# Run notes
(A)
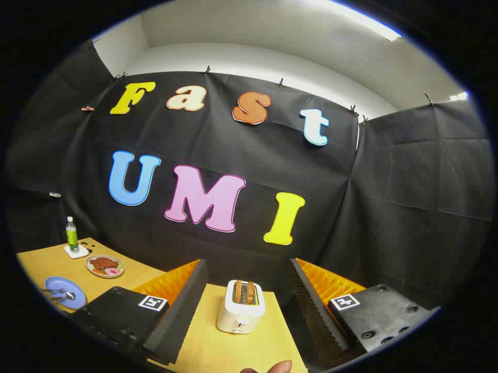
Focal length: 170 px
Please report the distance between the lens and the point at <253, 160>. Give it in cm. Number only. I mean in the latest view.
84.4

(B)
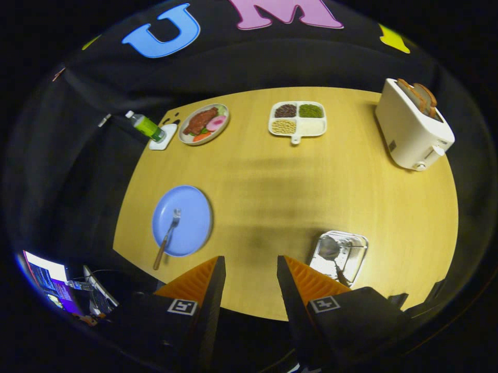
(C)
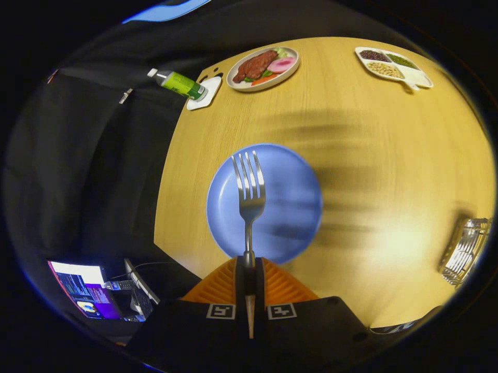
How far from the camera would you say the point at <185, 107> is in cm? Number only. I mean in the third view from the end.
82.4

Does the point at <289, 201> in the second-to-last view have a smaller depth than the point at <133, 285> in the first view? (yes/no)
yes

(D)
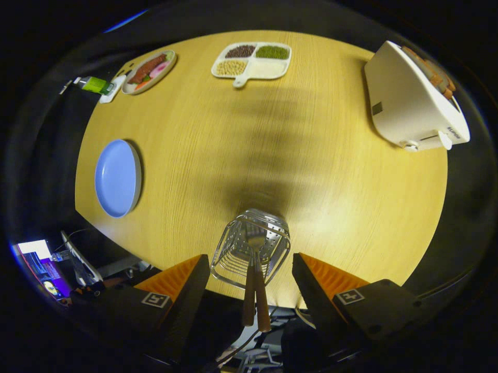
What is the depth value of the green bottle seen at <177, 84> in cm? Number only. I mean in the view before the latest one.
38.4

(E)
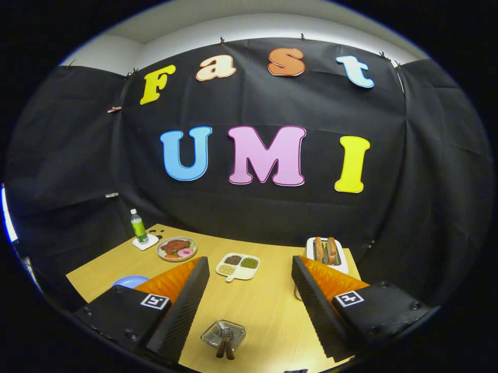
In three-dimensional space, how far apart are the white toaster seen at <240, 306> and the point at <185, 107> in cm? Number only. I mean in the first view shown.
107.0

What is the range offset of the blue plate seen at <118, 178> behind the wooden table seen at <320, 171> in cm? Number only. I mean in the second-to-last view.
9.0

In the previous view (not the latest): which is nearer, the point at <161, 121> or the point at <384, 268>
point at <384, 268>

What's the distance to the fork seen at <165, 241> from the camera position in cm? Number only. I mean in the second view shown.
38.2

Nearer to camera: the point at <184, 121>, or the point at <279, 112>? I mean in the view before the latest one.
point at <279, 112>

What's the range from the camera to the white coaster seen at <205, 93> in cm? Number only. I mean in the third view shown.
45.8

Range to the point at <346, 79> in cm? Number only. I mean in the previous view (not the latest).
23.5

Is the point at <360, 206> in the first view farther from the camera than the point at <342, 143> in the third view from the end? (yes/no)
yes

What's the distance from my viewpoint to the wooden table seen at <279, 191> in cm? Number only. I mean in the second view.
37.5

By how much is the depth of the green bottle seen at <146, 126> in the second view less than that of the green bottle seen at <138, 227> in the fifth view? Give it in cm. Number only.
18.8

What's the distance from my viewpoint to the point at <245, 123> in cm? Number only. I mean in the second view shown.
51.9

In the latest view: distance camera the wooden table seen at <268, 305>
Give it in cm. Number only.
40.3

